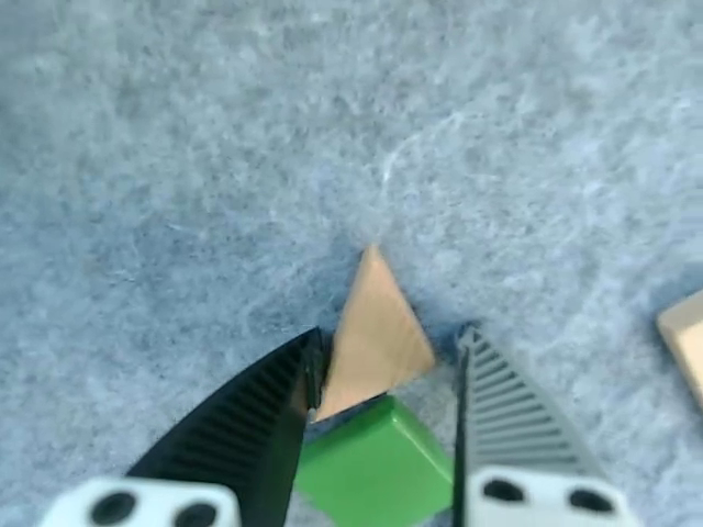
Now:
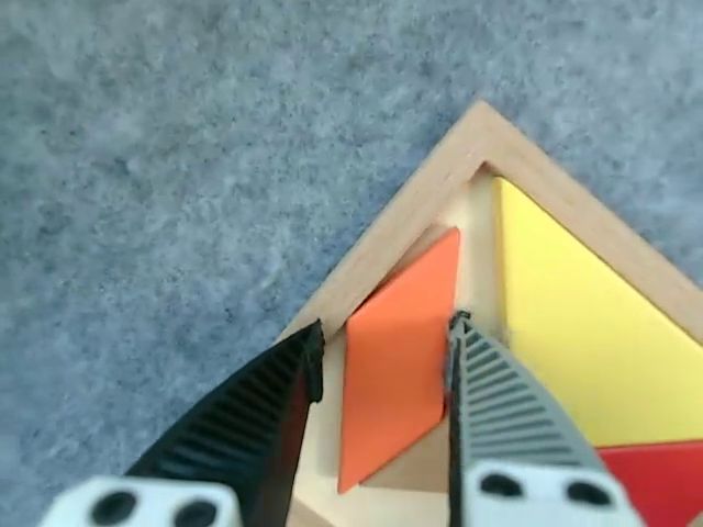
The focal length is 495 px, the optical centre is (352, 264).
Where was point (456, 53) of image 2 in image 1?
out of view
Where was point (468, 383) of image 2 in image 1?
on the gripper
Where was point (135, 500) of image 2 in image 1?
on the gripper
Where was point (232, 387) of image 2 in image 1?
on the gripper
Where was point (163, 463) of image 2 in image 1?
on the gripper
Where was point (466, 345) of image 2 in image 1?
on the gripper
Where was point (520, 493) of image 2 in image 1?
on the gripper
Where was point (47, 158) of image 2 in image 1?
out of view
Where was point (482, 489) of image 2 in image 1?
on the gripper
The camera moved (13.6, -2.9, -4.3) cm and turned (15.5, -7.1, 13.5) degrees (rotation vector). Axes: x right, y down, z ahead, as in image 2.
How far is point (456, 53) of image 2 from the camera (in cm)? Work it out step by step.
In image 1: out of view, so can't triangulate
Estimated depth ≈ 11.6 cm
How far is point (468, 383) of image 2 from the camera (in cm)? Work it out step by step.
In image 1: it moves with the camera, so can't triangulate
Estimated depth ≈ 9.6 cm
